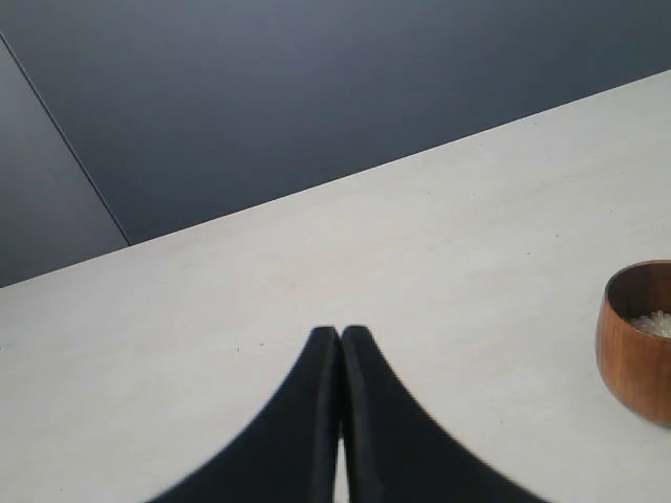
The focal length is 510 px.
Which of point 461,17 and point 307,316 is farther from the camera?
point 461,17

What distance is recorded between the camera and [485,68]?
3.052ft

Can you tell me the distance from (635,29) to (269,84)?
66.4 centimetres

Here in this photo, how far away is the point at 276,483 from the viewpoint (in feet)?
0.200

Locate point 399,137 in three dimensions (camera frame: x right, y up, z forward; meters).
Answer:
(0.125, 0.171, 0.975)

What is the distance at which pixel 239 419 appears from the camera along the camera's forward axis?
38.8 centimetres

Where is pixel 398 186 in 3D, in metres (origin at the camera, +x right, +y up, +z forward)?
(0.079, 0.051, 0.622)

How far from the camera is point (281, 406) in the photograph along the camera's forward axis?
0.082 metres

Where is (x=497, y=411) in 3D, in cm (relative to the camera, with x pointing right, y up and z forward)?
(10.7, -11.9, 33.9)

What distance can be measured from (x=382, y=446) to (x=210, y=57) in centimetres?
88.2

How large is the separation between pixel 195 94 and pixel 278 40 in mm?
170

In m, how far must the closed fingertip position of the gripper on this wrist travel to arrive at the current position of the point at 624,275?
0.253

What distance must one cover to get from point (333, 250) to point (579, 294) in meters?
0.236

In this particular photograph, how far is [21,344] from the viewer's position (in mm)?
548

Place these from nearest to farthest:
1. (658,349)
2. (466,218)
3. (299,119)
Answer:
(658,349) → (466,218) → (299,119)

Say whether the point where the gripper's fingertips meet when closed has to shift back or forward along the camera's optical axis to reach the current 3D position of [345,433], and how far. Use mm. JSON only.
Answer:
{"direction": "back", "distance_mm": 22}

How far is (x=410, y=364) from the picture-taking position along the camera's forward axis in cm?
39.0

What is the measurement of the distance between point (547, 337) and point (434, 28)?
663 millimetres

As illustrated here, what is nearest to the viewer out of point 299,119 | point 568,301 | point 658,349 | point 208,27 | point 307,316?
point 658,349

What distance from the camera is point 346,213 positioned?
23.64 inches

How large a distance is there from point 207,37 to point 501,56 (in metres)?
0.511

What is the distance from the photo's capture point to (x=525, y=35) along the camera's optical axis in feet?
2.993

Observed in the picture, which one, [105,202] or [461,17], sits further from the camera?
[105,202]

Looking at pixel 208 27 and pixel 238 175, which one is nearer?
pixel 208 27

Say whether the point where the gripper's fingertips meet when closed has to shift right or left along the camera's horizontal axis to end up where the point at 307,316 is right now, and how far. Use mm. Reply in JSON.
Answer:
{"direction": "left", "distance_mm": 25}

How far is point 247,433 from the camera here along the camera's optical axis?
74 mm

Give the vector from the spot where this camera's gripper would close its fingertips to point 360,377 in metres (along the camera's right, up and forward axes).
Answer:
(0.003, 0.006, -0.029)
